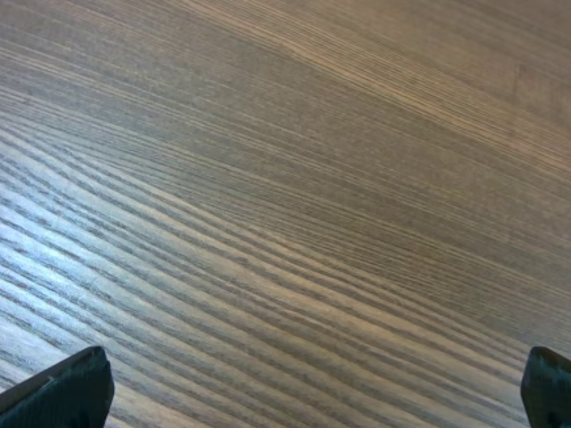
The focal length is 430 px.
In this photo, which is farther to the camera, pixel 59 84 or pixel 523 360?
pixel 59 84

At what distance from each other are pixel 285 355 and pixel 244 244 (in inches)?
2.13

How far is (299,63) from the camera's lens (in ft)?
0.879

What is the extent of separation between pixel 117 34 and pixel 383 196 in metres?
0.177

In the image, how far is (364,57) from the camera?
0.283m

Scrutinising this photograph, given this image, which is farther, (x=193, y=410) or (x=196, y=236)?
(x=196, y=236)

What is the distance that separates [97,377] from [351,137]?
0.191 m

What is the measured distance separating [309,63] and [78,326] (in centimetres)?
19.5

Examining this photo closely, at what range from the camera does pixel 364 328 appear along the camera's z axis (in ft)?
0.638

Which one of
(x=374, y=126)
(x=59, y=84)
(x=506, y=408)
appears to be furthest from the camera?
(x=374, y=126)

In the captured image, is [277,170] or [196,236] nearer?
[196,236]

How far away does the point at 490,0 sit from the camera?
34.9cm

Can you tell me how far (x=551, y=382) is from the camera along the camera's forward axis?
7.9cm

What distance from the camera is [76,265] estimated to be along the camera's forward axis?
18.6 centimetres

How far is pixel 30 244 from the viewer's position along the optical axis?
0.613ft

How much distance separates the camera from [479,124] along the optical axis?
274 mm

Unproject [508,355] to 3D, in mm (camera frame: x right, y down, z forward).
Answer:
(110, 70, 201)

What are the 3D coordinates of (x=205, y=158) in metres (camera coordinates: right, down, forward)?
(-0.040, -0.029, 0.223)

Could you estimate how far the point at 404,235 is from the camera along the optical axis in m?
0.222

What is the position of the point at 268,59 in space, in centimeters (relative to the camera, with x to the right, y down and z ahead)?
(-1.0, -9.5, 26.4)

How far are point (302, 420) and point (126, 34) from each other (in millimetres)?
226

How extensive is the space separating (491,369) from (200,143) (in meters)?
0.183

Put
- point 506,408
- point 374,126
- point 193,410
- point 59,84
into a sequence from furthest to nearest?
1. point 374,126
2. point 59,84
3. point 506,408
4. point 193,410
